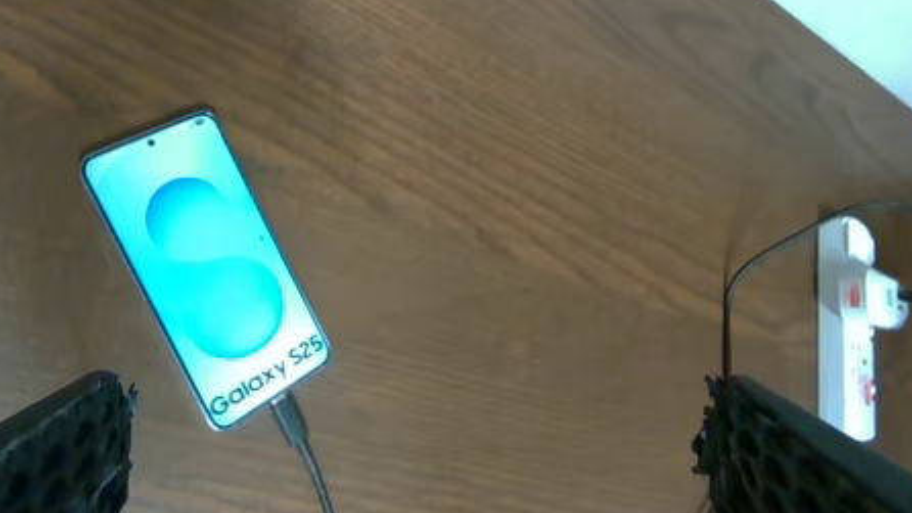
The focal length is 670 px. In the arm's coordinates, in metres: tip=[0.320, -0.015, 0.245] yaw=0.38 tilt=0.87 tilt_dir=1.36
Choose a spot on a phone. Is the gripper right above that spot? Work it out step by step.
Phone: pixel (166, 180)
Going straight down, the gripper lands at: (107, 355)
Error right in the picture ≈ 0.016 m
Error up in the picture ≈ 0.082 m
Picture right, in the arm's axes = (cos(yaw), sin(yaw)) = (cos(0.38), sin(0.38)) = (0.929, 0.371)
Picture up, in the arm's axes = (-sin(yaw), cos(yaw)) = (-0.371, 0.929)
Move = error right × picture right + error up × picture up = 0.016 × (0.929, 0.371) + 0.082 × (-0.371, 0.929) = (-0.016, 0.082) m
Target = tip + move = (0.320, -0.015) + (-0.016, 0.082) = (0.304, 0.067) m
Length of the move = √((-0.016)² + 0.082²) = 0.084 m
Lined up (within 0.02 m)? 0.084 ≥ 0.02, so no
